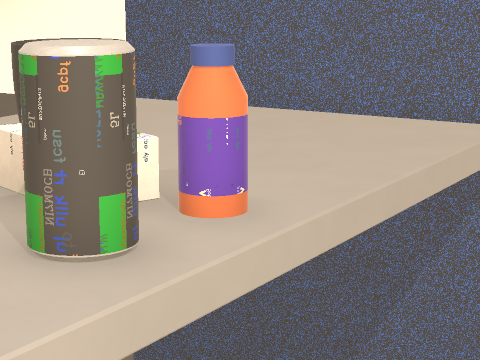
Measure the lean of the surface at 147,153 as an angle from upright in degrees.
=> 0
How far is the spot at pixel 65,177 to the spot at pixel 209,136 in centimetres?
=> 13.2
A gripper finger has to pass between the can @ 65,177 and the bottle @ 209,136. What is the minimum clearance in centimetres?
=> 6.7
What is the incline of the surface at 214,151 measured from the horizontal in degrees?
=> 90
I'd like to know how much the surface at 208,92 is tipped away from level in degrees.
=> 64
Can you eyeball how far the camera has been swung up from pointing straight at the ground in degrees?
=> 78
